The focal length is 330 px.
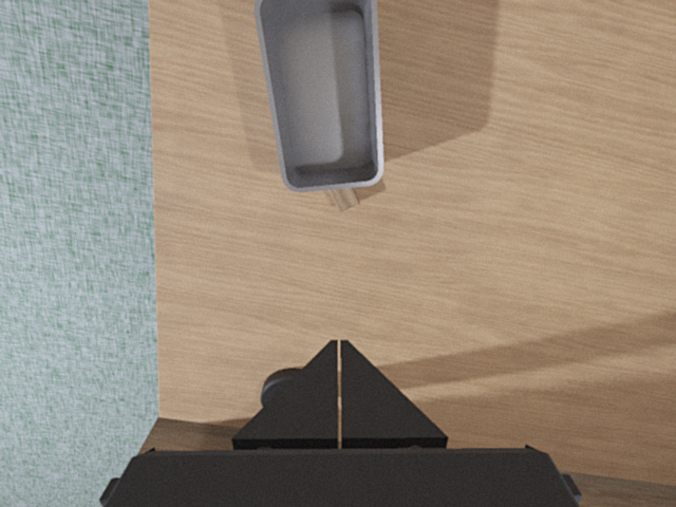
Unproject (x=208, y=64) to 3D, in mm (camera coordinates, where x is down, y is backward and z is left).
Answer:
(-177, -310, 122)

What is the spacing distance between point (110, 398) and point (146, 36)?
4.914 feet

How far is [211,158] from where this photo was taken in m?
0.346

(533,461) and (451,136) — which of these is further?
(451,136)

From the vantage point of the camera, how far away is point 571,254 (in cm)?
39.5

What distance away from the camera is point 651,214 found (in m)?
0.375

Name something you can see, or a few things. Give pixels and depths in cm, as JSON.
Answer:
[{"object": "bin", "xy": [323, 90], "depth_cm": 31.7}, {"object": "block", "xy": [344, 198], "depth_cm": 34.2}]

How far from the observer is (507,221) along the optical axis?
14.84 inches

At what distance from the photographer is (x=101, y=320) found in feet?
4.396

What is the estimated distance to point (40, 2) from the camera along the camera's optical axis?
0.902 meters

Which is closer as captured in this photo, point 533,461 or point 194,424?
point 533,461

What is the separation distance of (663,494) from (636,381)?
12.18 inches

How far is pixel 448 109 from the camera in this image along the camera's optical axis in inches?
12.90

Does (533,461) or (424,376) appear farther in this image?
(424,376)

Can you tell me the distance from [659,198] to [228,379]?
579mm

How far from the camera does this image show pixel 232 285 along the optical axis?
41.0cm

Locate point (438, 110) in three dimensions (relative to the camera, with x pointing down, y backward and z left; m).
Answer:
(-0.142, -0.328, -0.100)

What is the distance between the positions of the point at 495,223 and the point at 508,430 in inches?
14.07
